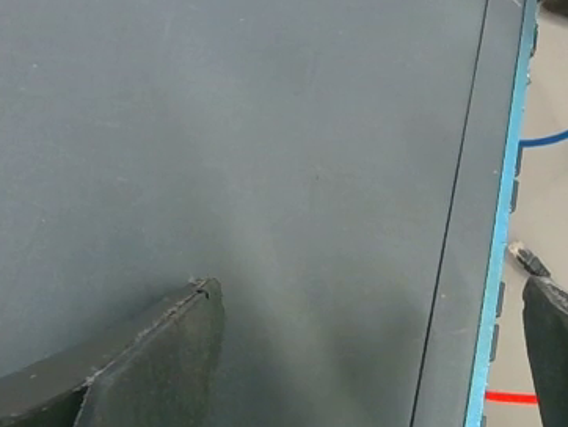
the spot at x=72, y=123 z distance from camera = 159 mm
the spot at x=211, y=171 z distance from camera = 166 mm
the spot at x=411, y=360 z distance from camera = 162 mm
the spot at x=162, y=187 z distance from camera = 161 mm
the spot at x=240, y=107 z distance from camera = 174 mm
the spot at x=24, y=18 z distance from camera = 164 mm
